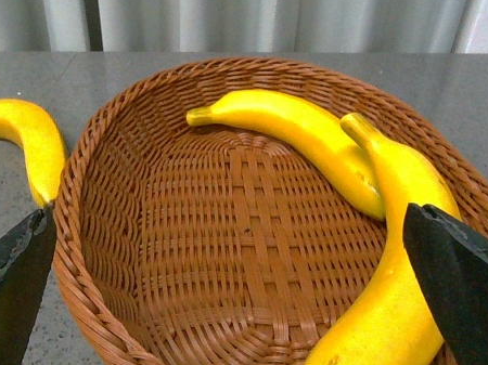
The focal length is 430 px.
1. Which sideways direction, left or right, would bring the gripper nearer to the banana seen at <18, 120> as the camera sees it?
Left
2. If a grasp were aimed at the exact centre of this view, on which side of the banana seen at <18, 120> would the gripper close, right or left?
Right
